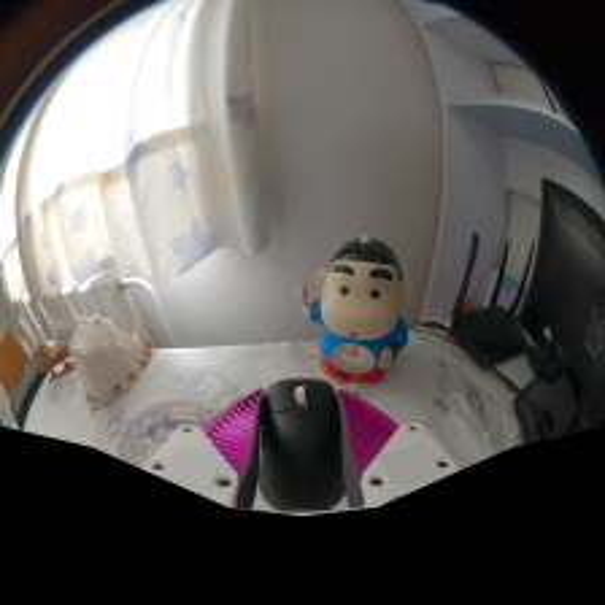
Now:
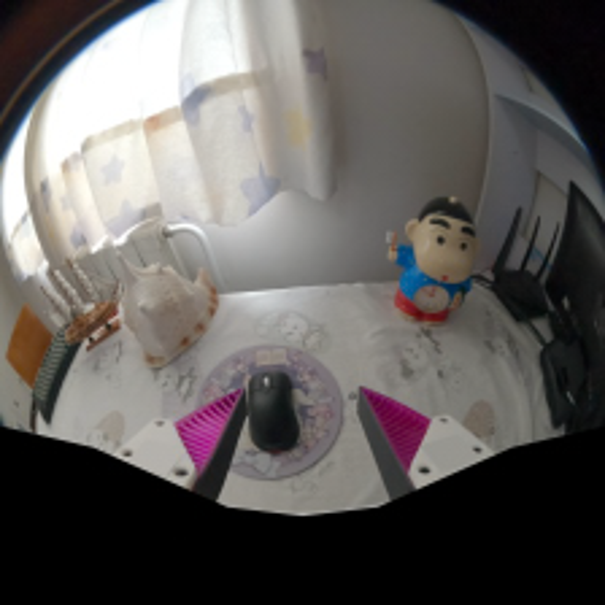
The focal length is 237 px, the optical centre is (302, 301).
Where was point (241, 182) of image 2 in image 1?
[172, 239]
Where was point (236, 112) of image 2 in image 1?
[166, 169]
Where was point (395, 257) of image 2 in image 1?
[308, 314]
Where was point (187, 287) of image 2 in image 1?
[119, 339]
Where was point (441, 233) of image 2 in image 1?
[345, 282]
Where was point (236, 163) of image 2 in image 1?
[166, 221]
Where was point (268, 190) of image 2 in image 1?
[204, 247]
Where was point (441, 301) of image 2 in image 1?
[367, 360]
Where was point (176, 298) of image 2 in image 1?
[107, 347]
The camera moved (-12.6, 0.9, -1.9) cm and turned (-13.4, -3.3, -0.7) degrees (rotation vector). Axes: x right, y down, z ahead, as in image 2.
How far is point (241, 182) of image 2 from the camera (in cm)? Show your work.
In image 1: (172, 239)
Lens distortion: too large to triangulate
Depth by eye ≈ 42.8 cm
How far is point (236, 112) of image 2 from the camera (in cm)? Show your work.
In image 1: (166, 169)
Lens distortion: too large to triangulate
Depth by eye ≈ 32.2 cm
